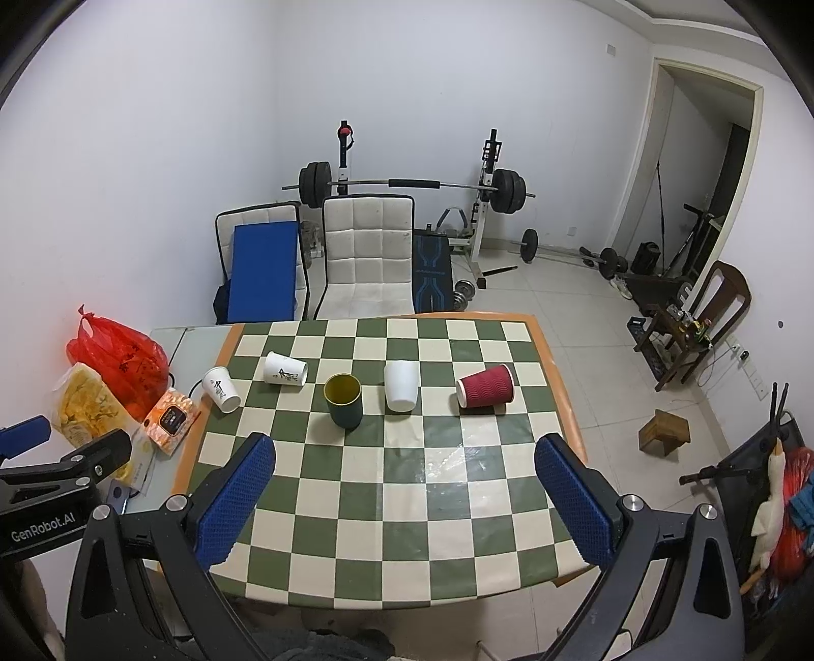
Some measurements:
After rotating this photo by 360 degrees, is the red ribbed cup located at (490,386) to the right or left of the dark green cup located at (343,389)?
A: right
B: left

A

Sweeping your eyes across the image from left to right, which do you reach first, the red ribbed cup located at (490,386) or the printed white cup located at (219,386)?
A: the red ribbed cup
B: the printed white cup

B

With the origin at the printed white cup located at (219,386) and x increasing to the left in the image, is the dark green cup located at (343,389)'s x coordinate positive or negative?
A: negative
B: positive

A

